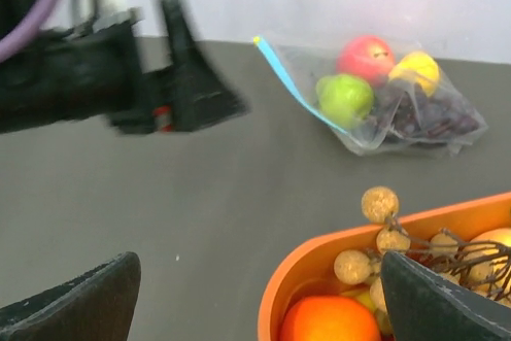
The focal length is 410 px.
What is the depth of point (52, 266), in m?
0.499
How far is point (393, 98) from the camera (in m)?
0.501
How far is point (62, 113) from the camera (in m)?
0.285
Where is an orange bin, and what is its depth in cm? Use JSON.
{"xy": [278, 305], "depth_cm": 29.7}
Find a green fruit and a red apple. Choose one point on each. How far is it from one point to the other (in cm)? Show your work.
Green fruit: pixel (344, 97), depth ≈ 51.4 cm
Red apple: pixel (368, 58), depth ≈ 54.1 cm
Gap in the image plane ≈ 7.1 cm
Depth gap = 54.1 - 51.4 = 2.7 cm
Distance = sqrt(gap in the image plane^2 + depth gap^2) = sqrt(7.1^2 + 2.7^2) = 7.6 cm
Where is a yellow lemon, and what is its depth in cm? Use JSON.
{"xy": [416, 70], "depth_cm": 53.8}
